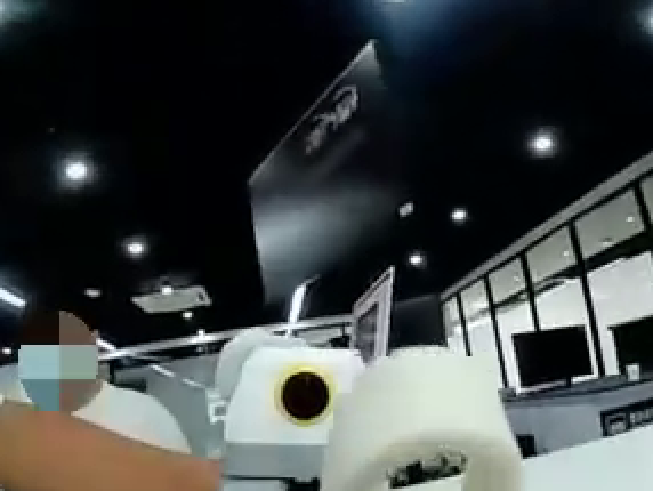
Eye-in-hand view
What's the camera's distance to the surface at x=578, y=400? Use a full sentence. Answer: The camera sees the surface at x=578, y=400 at a depth of 1.96 metres.
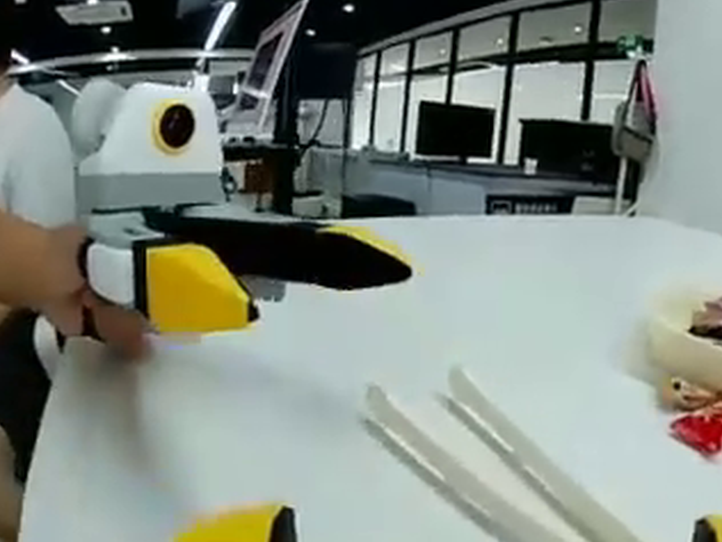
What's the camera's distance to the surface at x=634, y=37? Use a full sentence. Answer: The camera sees the surface at x=634, y=37 at a depth of 2.88 metres.
